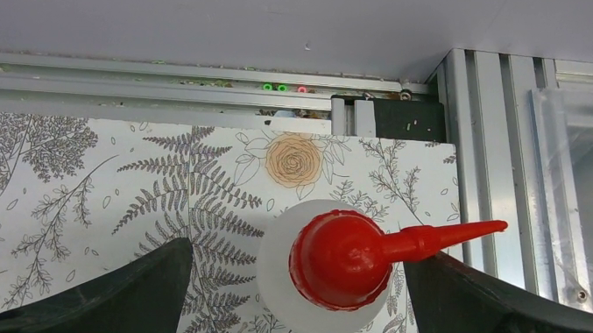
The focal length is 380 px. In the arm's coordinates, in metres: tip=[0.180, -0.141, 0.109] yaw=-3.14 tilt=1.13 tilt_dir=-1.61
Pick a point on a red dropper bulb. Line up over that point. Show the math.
Red dropper bulb: at (343, 255)
Where the gripper would land: (297, 248)
Offset right in the picture ≈ 0.011 m
Offset up in the picture ≈ -0.007 m
Picture right, in the arm's axes = (cos(yaw), sin(yaw)) = (cos(-3.14), sin(-3.14)) = (-1.000, -0.002)
Picture up, in the arm's axes = (-sin(yaw), cos(yaw)) = (0.002, -1.000)
Move = offset right × picture right + offset up × picture up = 0.011 × (-1.000, -0.002) + (-0.007) × (0.002, -1.000) = (-0.011, 0.007) m
New position = tip + move = (0.180, -0.141) + (-0.011, 0.007) = (0.169, -0.134) m
Distance to move = √((-0.011)² + 0.007²) = 0.013 m
Lined up already (within 0.02 m)? 0.013 < 0.02, so yes
